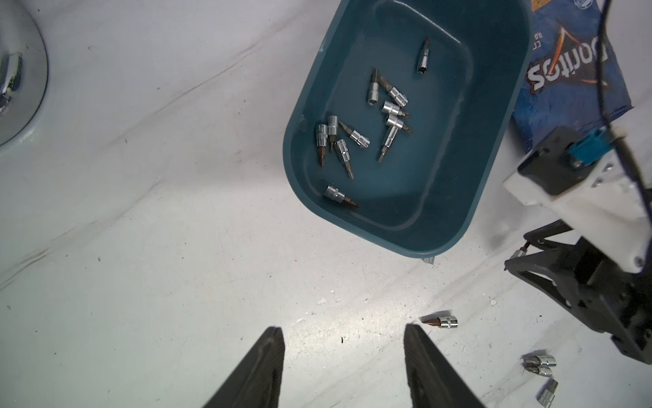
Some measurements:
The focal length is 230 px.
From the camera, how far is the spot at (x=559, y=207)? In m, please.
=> 0.158
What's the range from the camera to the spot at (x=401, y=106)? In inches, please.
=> 9.5
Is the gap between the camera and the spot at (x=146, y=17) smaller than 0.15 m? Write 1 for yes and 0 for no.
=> 0
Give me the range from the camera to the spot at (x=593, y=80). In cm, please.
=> 26.7
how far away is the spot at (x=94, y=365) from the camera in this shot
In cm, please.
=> 19.7
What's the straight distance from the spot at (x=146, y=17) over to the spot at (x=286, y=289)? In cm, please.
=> 26.4
